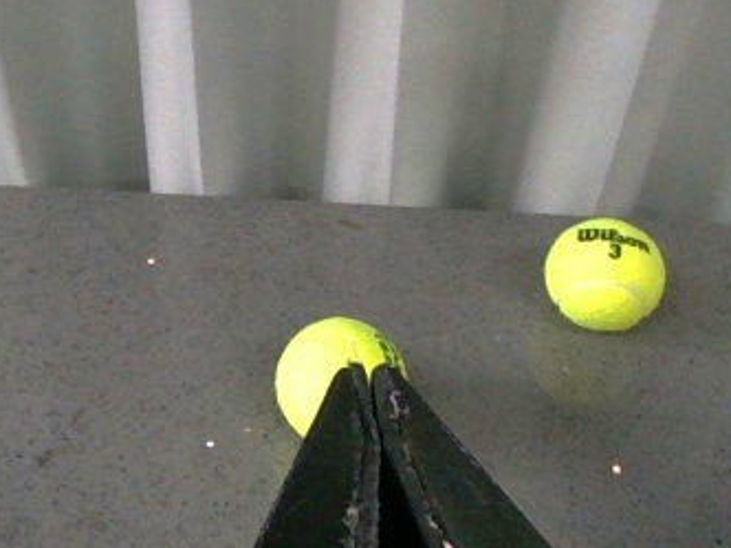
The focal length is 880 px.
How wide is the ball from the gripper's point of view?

6.9 centimetres

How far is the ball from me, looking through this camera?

51.3 centimetres

